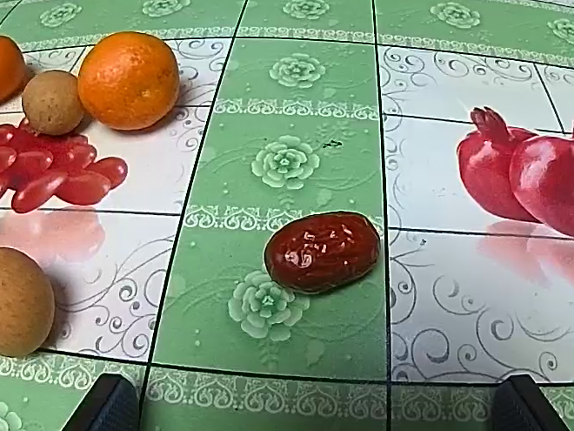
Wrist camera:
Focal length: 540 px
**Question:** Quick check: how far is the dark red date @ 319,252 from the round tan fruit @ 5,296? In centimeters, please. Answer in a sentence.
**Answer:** The real-world distance between the dark red date @ 319,252 and the round tan fruit @ 5,296 is approximately 7.6 centimetres.

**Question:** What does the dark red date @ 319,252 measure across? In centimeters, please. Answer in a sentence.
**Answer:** A grasp on the dark red date @ 319,252 requires a jaw opening of about 1.8 centimetres.

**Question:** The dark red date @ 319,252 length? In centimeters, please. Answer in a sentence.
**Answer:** Tip to tip, the dark red date @ 319,252 measures about 2.8 centimetres.

